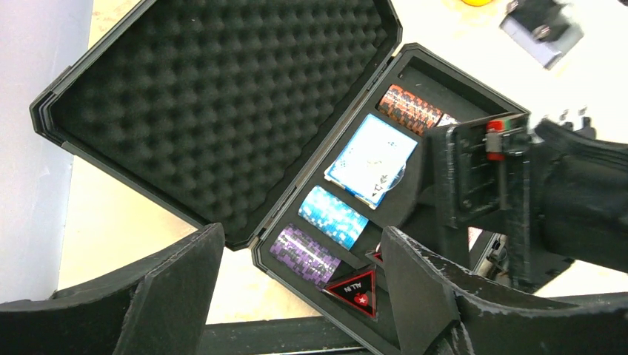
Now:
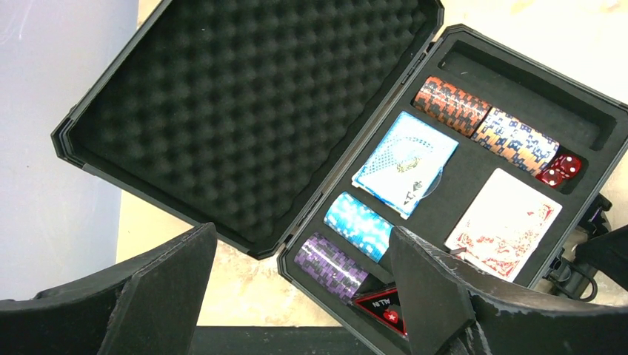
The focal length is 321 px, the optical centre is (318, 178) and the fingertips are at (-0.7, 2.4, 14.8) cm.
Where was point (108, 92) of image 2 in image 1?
[94, 70]
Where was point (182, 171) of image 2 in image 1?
[161, 159]
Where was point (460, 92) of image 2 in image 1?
[418, 99]
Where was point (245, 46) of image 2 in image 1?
[231, 41]
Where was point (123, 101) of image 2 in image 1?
[107, 82]
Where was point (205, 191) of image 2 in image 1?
[183, 180]
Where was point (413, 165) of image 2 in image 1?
[379, 160]
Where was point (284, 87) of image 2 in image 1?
[264, 84]
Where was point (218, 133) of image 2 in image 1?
[199, 123]
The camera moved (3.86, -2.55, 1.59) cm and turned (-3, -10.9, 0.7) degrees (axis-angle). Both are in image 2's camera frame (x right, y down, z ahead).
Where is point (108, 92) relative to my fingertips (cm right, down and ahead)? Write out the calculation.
Match in image 1: (94, 70)
Lens distortion: small
With the camera's turn undone = (94, 70) rotated by (3, 10.9, -0.7) degrees = (171, 65)
Disparity in x = 171 − 108 = 63 px
Pixels from centre = 171 − 318 = -147 px
Depth = (focal length × move right − pixels from centre × move ahead) / disparity = (321 × 3.86 − (-147) × 1.59) / 63 = (1239.06 − (-233.73)) / 63 = 1472.79 / 63 = 23.4 cm
Right of the camera ≈ -15.5 cm
Down from the camera ≈ -6.4 cm
Offset = (right, down, depth) − fingertips = (-15.5, -6.4, 23.4) − (-0.7, 2.4, 14.8) = (-14.8, -8.8, 8.6) cm
Is that point where the fingertips would close? no
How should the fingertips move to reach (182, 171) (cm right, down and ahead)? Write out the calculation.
Match in image 1: (161, 159)
Lens distortion: small
With the camera's turn undone = (161, 159) rotated by (3, 10.9, -0.7) degrees = (230, 145)
Disparity in x = 230 − 182 = 48 px
Pixels from centre = 230 − 318 = -88 px
Depth = (focal length × move right − pixels from centre × move ahead) / disparity = (321 × 3.86 − (-88) × 1.59) / 48 = (1239.06 − (-139.92)) / 48 = 1378.98 / 48 = 28.7 cm
Right of the camera = (x − centre x) × depth / focal length = (182 − 318) × 28.7 / 321 = -12.2 cm
Down from the camera = (y − centre y) × depth / focal length = (171 − 178) × 28.7 / 321 = -0.6 cm
Offset = (right, down, depth) − fingertips = (-12.2, -0.6, 28.7) − (-0.7, 2.4, 14.8) = (-11.5, -3.0, 13.9) cm
Is that point where the fingertips would close? no
